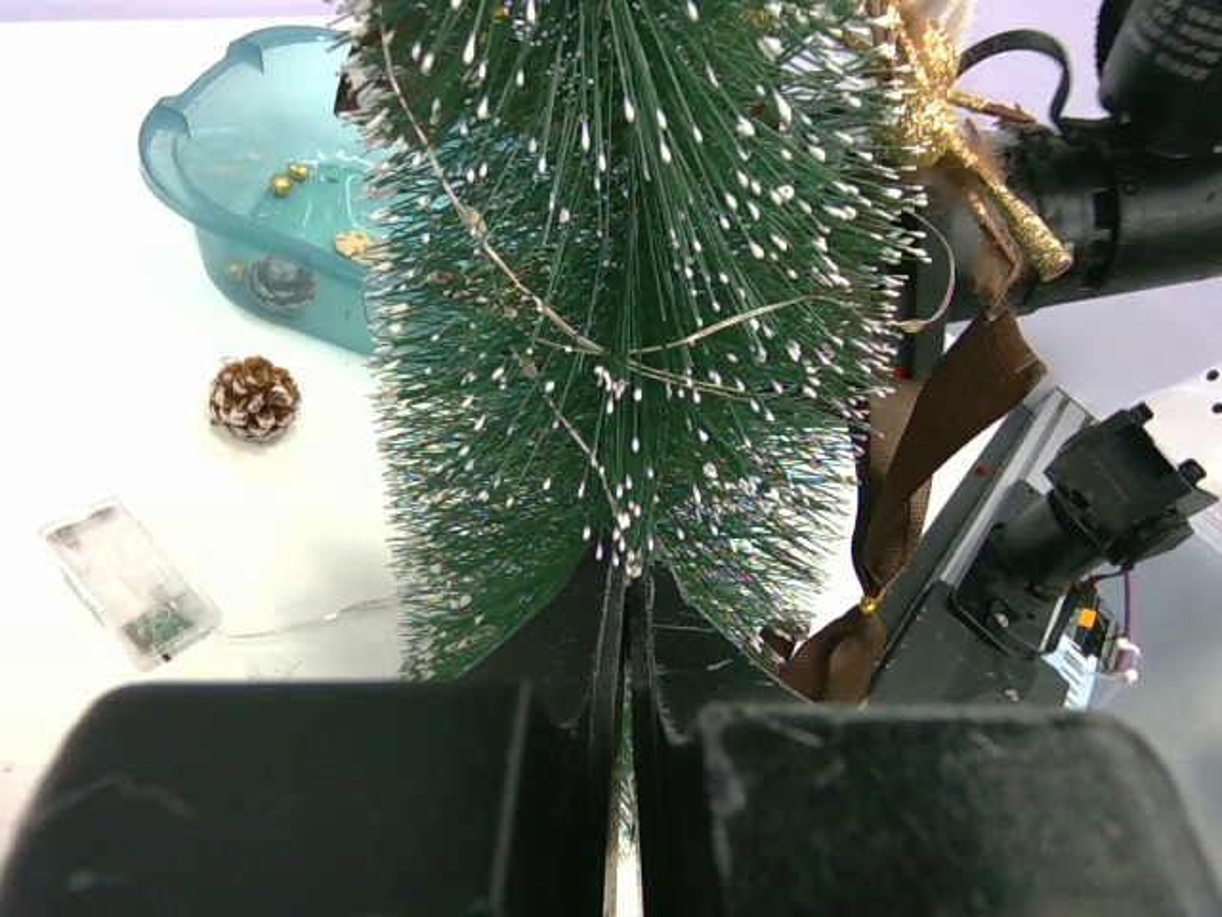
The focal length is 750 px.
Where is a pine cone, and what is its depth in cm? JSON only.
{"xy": [256, 400], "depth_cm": 37.5}
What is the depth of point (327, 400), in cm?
43.0
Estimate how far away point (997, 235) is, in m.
0.22
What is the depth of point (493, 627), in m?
0.15
